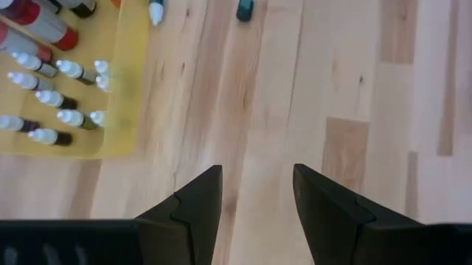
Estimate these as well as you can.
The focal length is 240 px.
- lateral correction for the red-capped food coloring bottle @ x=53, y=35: left
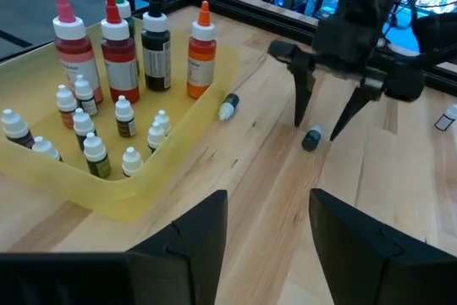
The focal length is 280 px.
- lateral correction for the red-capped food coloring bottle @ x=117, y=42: left
